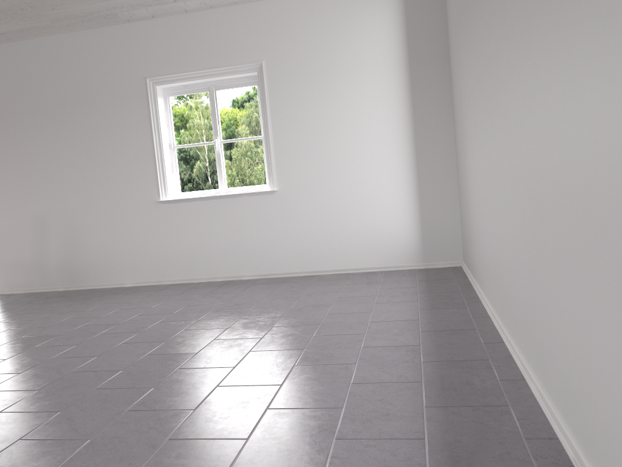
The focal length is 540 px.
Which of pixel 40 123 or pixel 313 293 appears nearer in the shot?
pixel 313 293

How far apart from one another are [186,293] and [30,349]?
164cm

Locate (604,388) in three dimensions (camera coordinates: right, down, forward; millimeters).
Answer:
(694, 365, 1273)

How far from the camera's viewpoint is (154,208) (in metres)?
5.49

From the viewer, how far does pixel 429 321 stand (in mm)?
3190

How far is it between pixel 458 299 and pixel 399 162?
1.74 metres

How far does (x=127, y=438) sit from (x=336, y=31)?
410 centimetres

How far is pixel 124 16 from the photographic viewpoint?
17.3 feet

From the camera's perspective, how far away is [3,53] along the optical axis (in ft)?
18.5

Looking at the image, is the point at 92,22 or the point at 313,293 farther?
the point at 92,22

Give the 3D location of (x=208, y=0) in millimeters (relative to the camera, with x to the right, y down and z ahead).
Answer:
(-973, -2201, 5089)

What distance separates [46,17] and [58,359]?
3790mm

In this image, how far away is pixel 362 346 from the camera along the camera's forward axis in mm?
2813

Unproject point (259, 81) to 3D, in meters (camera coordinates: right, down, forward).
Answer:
(-0.50, -1.46, 5.20)

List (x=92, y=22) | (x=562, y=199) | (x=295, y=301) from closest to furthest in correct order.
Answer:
(x=562, y=199) < (x=295, y=301) < (x=92, y=22)

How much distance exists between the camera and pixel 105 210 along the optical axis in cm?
560

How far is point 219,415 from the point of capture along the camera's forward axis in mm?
2103

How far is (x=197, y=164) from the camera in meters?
5.58

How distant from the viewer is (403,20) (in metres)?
4.87

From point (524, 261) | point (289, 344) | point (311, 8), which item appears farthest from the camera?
point (311, 8)

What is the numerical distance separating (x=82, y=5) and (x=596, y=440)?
5.51 meters

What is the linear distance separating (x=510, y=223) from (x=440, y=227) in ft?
8.69

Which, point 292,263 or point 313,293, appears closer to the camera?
point 313,293
